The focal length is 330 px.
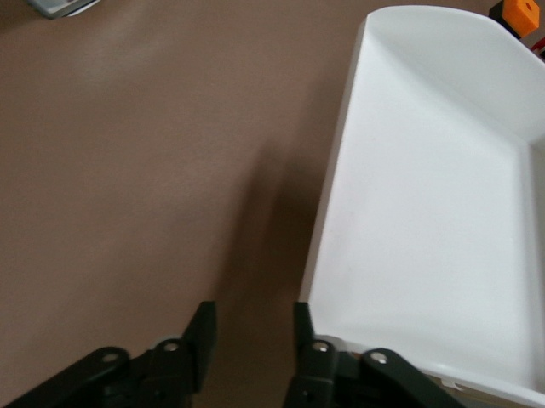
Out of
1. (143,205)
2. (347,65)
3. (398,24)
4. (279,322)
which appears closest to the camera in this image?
(398,24)

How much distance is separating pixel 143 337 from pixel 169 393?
0.669 feet

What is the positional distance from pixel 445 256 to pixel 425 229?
25 millimetres

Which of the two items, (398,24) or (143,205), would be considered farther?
(143,205)

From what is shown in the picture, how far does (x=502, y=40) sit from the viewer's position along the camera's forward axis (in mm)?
263

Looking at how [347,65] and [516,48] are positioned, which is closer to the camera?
[516,48]

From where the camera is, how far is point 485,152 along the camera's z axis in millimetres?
301

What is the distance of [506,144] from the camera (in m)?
0.319

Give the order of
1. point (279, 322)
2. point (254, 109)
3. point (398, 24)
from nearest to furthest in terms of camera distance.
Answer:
point (398, 24), point (279, 322), point (254, 109)

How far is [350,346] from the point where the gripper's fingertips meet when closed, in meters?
0.047

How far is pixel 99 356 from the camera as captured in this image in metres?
0.110

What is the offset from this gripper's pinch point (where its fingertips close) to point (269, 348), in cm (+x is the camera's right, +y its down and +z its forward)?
(0.5, 7.2, 14.8)

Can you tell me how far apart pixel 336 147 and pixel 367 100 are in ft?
0.231

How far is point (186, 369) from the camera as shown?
0.358 feet

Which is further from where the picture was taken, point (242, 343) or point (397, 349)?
point (242, 343)

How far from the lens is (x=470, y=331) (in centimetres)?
23.0

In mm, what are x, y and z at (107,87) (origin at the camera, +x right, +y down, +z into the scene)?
(-158, -114, 310)

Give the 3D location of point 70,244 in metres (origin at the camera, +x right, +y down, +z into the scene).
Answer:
(-0.164, 0.029, 0.262)

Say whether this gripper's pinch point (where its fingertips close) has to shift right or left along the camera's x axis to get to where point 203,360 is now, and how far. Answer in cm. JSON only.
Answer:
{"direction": "left", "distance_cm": 1.9}

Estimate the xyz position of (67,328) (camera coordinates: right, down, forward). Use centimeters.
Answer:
(-15.7, 9.1, 24.7)

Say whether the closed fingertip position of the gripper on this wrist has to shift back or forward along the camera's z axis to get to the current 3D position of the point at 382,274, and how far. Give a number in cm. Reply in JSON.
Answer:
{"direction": "forward", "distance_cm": 4.4}

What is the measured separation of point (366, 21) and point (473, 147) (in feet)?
0.477

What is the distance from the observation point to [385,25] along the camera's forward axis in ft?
0.867

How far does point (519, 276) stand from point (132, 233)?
329 millimetres

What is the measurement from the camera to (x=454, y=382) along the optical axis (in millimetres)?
170

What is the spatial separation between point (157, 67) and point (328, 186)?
246 mm

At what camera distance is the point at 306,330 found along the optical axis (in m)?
0.133
